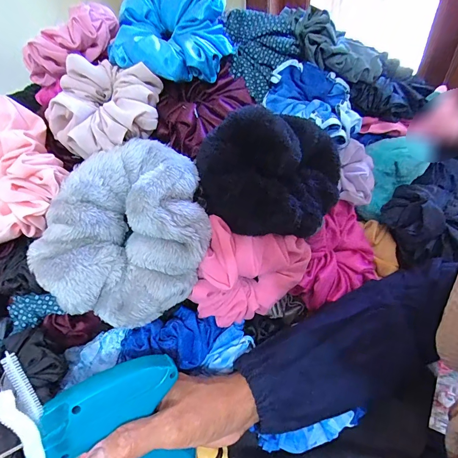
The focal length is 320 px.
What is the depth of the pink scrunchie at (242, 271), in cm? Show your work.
Edges: (204, 256), (300, 281)
Real size ~ 8.8 cm
Size in pixels = sqrt((300 - 204)**2 + (281 - 256)**2) = 99 px
Distance from the camera = focal length * real size / size in pixels = 320 * 8.8 / 99 = 28.4 cm
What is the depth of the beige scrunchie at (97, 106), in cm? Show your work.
Edges: (45, 113), (157, 113)
Real size ~ 9.9 cm
Size in pixels = 157 - 45 = 112 px
Distance from the camera = focal length * real size / size in pixels = 320 * 9.9 / 112 = 28.3 cm
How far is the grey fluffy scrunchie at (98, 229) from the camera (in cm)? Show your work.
Edges: (131, 139), (131, 328)
Real size ~ 15.0 cm
Size in pixels = 328 - 139 = 189 px
Distance from the camera = focal length * real size / size in pixels = 320 * 15.0 / 189 = 25.4 cm
